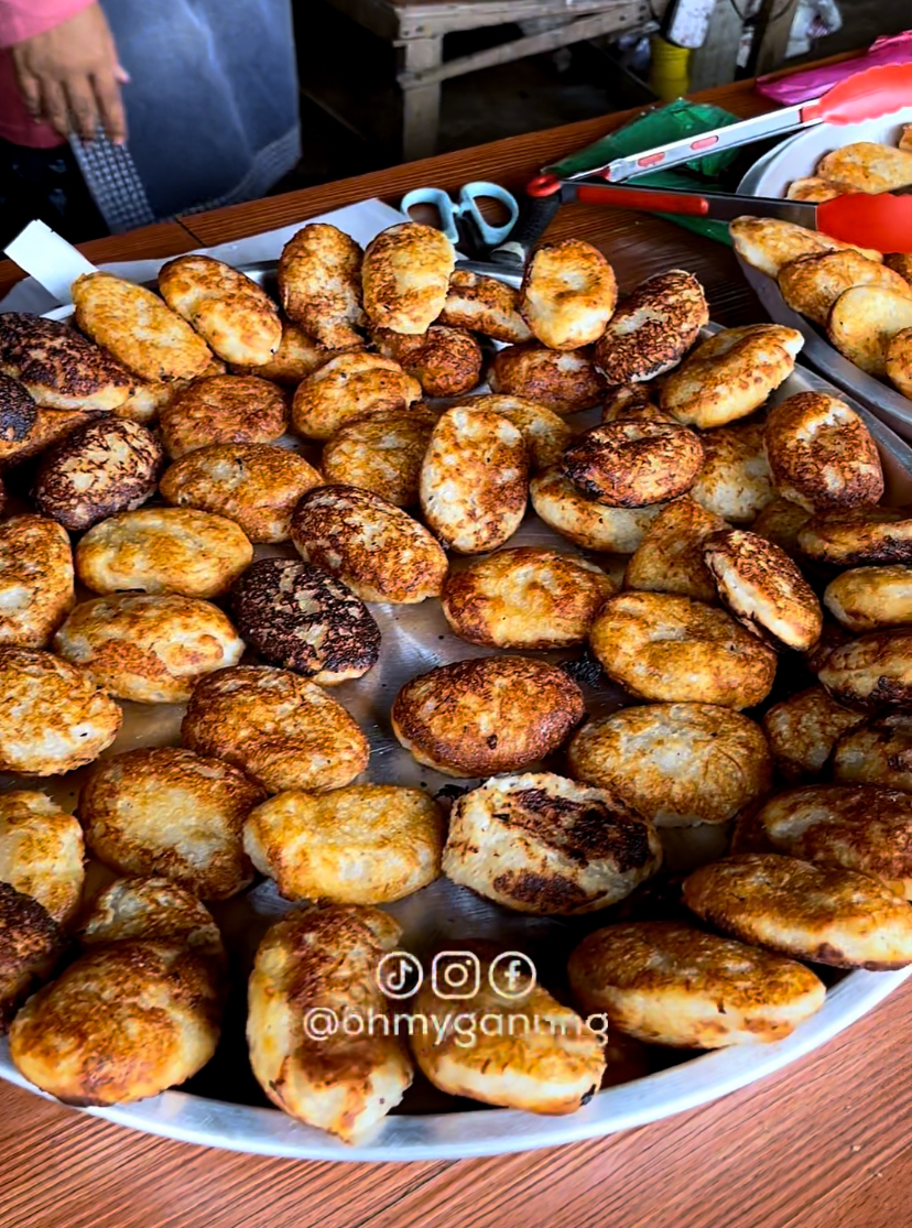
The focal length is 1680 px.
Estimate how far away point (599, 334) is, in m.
0.836
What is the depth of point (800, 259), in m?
0.883
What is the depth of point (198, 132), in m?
1.190
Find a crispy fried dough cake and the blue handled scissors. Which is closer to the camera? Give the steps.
Crispy fried dough cake: pixel (690, 985), depth ≈ 58.3 cm
Blue handled scissors: pixel (467, 210), depth ≈ 99.2 cm
Compare the depths: 58.3 < 99.2
Closer: crispy fried dough cake
